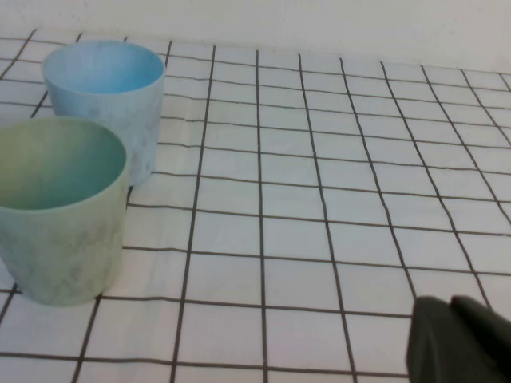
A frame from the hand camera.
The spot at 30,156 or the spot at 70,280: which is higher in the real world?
the spot at 30,156

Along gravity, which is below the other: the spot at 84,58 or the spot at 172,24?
the spot at 172,24

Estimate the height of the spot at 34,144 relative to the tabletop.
71 mm

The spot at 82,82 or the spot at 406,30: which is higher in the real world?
the spot at 82,82

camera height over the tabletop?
239 mm

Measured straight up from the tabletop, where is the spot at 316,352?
0 mm

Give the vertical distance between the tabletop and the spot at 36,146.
70 mm

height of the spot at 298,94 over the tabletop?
0 mm

